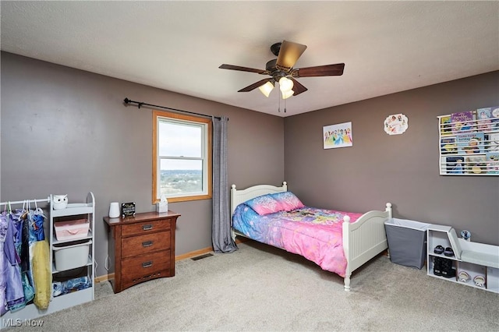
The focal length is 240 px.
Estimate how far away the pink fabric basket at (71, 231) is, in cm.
235.7
